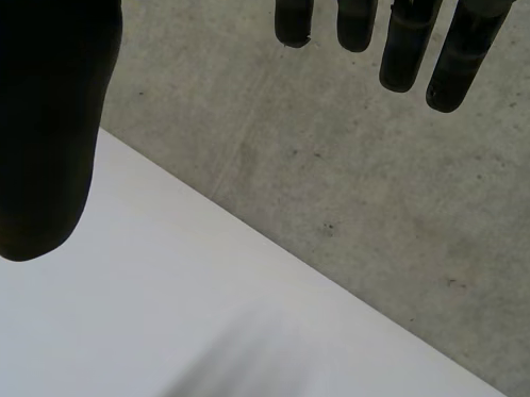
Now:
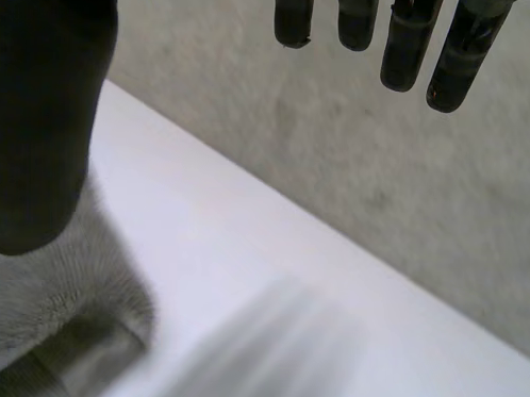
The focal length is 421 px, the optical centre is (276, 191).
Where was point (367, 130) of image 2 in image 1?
[318, 171]
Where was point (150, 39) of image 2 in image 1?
[126, 82]
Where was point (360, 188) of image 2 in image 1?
[312, 219]
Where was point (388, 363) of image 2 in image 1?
[337, 364]
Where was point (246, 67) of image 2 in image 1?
[214, 113]
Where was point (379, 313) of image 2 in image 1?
[329, 324]
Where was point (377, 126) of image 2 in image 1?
[326, 167]
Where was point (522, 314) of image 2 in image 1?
[441, 321]
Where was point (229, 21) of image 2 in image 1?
[200, 72]
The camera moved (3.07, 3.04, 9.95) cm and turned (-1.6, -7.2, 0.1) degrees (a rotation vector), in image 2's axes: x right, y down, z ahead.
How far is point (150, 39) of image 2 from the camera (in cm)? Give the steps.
Same point in image 1: (126, 82)
Lens distortion: small
Without the rotation = (126, 82) rotated by (1.6, 7.2, -0.1) degrees = (182, 74)
Disparity in y = 74 - 39 = 35 px
Pixels from centre = 74 - 191 = -117 px
Depth = (focal length * move down - pixels from centre * move ahead) / disparity = (421 * 3.04 - (-117) * 9.95) / 35 = (1279.84 - (-1164.15)) / 35 = 2443.99 / 35 = 69.8 cm
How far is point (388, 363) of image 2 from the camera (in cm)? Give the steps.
Same point in image 1: (337, 364)
Lens distortion: small
Without the rotation = (337, 364) rotated by (1.6, 7.2, -0.1) degrees = (392, 355)
Disparity in y = 355 - 363 = -8 px, too small to triangulate
Depth ~ 41.6 cm
